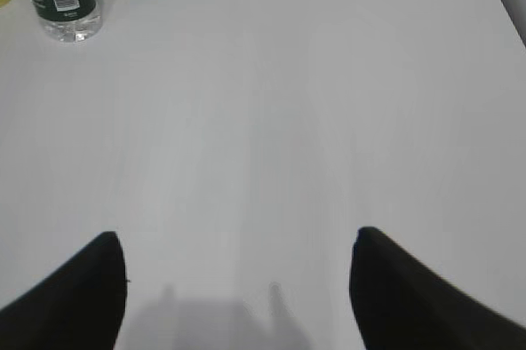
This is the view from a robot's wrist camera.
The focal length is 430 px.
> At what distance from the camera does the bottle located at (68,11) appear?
0.397 m.
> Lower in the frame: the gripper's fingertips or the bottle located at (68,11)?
The gripper's fingertips.
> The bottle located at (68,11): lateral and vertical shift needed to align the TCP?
0.149 m left, 0.042 m up.
